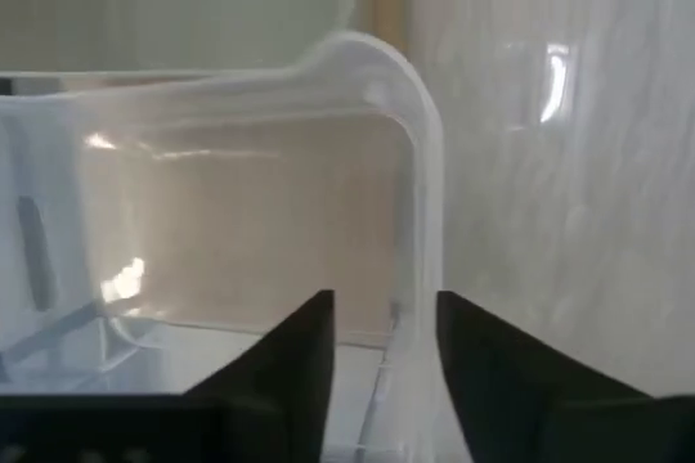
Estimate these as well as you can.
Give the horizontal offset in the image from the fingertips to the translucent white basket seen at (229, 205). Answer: About 9.1 centimeters left.
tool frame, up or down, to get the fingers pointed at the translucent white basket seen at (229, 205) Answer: The gripper should go down.
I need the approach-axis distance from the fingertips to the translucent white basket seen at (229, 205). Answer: 17.6 centimeters ahead.
